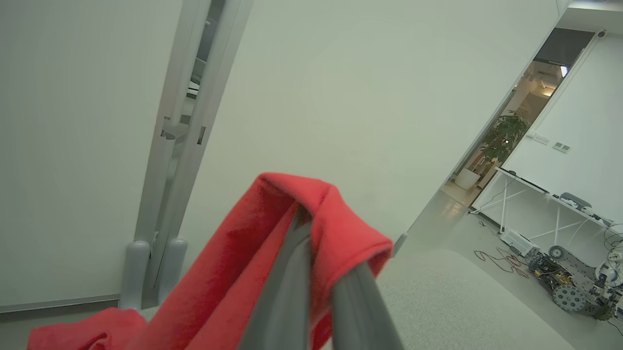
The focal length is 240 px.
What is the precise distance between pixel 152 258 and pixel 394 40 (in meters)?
0.707

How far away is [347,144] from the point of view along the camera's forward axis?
2.045ft

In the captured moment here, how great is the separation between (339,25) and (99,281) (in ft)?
2.304

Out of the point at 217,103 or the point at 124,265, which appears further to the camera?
the point at 124,265

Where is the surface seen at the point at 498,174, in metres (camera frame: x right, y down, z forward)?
(2.490, 0.014, 3.109)

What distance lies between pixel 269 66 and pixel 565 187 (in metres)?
3.642

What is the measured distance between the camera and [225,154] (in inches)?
18.59

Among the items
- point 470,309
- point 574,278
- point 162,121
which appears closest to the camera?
point 162,121

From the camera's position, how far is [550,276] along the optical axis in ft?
6.840

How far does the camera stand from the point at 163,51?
341 millimetres

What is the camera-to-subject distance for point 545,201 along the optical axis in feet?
8.756

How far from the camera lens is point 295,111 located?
49.9 centimetres

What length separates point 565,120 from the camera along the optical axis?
2.604 metres

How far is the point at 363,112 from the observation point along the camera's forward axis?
0.592 m

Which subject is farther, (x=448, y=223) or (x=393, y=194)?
(x=448, y=223)

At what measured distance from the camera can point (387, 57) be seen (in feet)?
1.767

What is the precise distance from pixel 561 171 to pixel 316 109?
3.523m

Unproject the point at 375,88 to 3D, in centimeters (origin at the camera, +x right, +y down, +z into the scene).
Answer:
(15.6, -20.4, 57.1)

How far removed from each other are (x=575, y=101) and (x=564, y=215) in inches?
50.65

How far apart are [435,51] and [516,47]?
0.437 meters

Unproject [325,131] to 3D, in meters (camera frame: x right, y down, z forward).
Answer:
(0.035, -0.100, 0.565)

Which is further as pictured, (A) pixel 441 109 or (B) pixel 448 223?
(B) pixel 448 223

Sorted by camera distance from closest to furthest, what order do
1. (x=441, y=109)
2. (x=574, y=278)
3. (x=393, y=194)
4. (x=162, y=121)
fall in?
(x=162, y=121) → (x=441, y=109) → (x=393, y=194) → (x=574, y=278)
